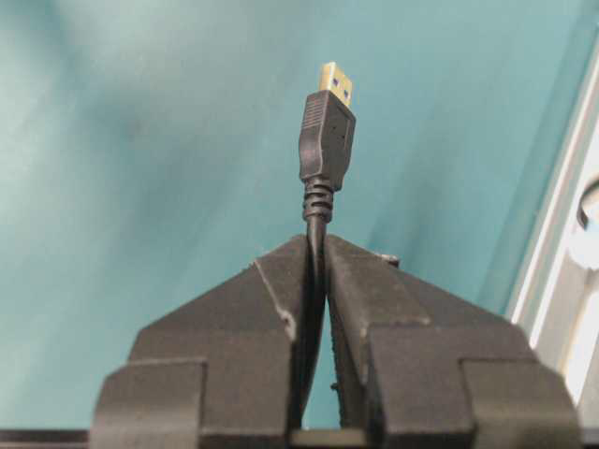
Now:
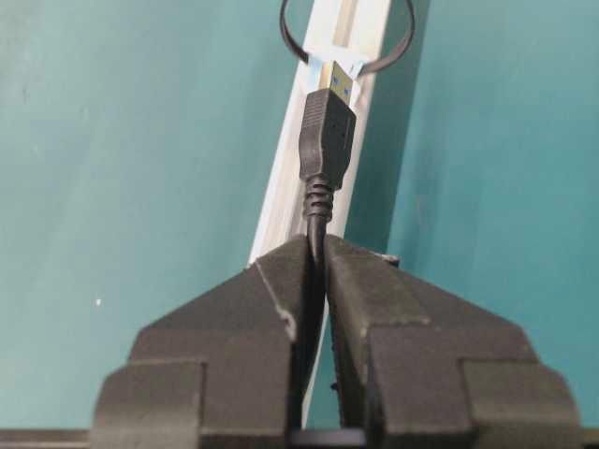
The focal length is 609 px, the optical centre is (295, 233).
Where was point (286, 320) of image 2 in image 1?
on the gripper
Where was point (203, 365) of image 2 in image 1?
on the gripper
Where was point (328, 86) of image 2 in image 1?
moved
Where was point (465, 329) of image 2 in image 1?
on the gripper
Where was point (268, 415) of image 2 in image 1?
on the gripper
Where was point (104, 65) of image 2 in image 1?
hidden
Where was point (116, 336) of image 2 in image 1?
out of view
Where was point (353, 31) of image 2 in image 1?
out of view
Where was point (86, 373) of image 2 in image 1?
out of view
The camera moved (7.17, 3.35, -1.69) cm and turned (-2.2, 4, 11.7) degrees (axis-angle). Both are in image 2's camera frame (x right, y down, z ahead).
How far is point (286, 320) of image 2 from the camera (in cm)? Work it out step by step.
In image 1: it moves with the camera, so can't triangulate
Estimated depth ≈ 9.5 cm
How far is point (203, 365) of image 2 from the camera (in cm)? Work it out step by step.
In image 1: it moves with the camera, so can't triangulate
Estimated depth ≈ 8.0 cm
